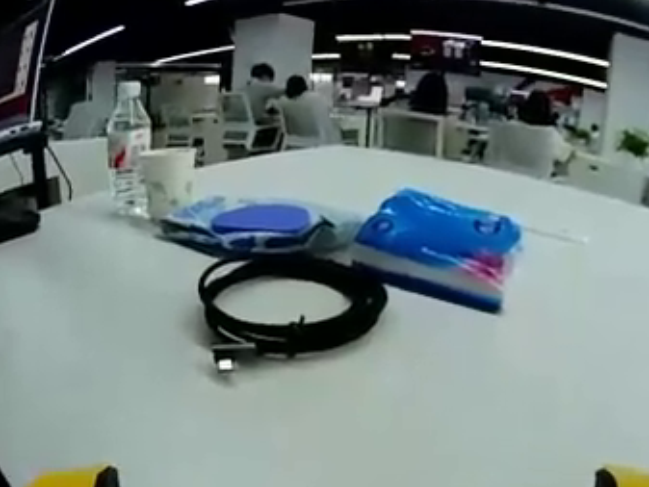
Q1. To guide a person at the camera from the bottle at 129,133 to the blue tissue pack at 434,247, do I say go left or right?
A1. right

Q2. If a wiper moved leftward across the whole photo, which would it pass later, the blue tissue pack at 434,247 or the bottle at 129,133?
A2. the bottle

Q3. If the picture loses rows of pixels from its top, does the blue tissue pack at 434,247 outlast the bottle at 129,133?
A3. yes

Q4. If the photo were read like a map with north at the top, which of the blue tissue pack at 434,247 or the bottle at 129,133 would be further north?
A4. the bottle

